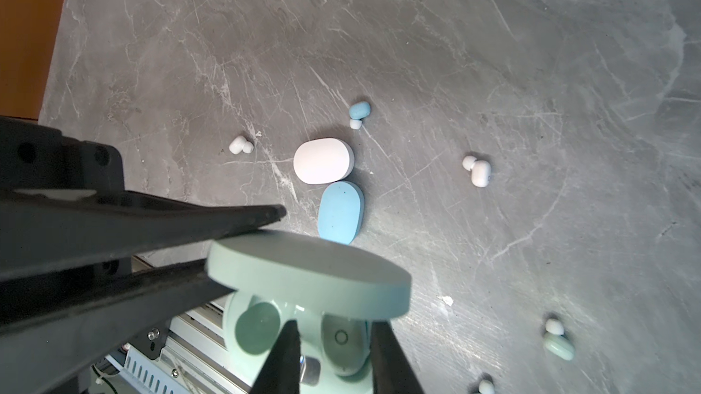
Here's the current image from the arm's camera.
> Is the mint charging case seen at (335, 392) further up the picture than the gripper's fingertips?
no
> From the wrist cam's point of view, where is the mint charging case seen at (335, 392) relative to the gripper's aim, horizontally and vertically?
0.1 centimeters to the left; 2.2 centimeters down
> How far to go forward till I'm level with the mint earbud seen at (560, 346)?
9.8 centimeters
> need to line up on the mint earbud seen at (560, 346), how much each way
17.4 centimeters to the right; 14.6 centimeters down
